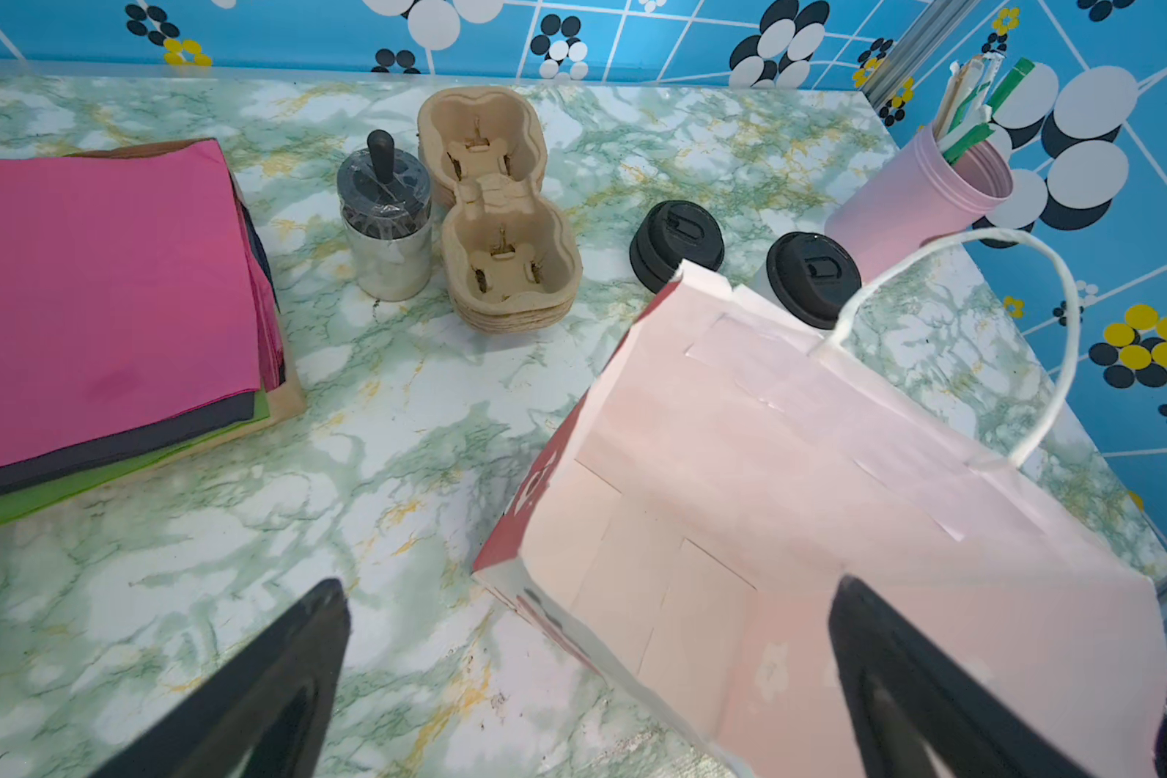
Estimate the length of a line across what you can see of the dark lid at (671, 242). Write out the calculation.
True size: about 9.2 cm
Edges: (631, 257), (718, 225)
Size in the image = sqrt((718 - 631)^2 + (257 - 225)^2) = 93 px
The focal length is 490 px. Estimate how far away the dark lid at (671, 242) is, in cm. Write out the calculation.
Distance from the camera = focal length * true size / size in the image = 490 * 9.2 / 93 = 48.5 cm
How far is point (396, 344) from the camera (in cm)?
41.4
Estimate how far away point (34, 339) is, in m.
0.296
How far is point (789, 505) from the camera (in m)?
0.292
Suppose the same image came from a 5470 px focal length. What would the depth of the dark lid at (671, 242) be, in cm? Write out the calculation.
Distance from the camera = focal length * true size / size in the image = 5470 * 9.2 / 93 = 541.1 cm
